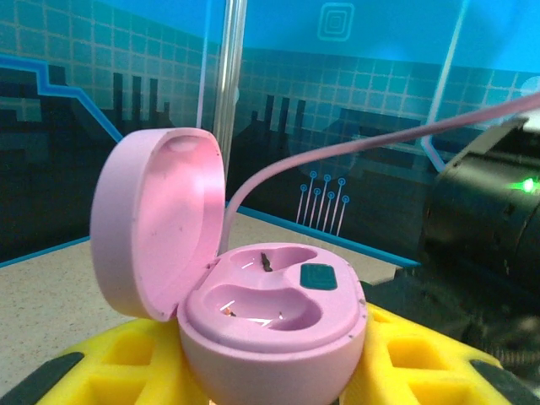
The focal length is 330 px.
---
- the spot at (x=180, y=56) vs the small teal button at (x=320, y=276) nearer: small teal button at (x=320, y=276)
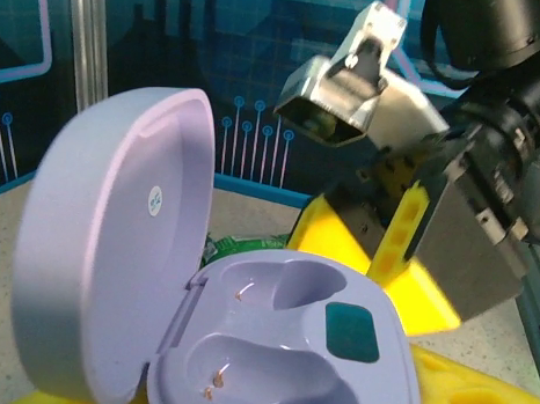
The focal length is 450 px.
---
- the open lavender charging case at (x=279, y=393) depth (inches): 2.6
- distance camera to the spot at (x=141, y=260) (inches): 3.1
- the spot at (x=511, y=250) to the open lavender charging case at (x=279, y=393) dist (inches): 6.0
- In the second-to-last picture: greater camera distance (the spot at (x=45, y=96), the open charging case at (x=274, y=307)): spot at (x=45, y=96)
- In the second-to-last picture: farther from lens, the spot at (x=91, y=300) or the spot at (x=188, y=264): spot at (x=91, y=300)
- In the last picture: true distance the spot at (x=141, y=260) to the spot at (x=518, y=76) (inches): 9.4
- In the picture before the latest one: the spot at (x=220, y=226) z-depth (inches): 4.1
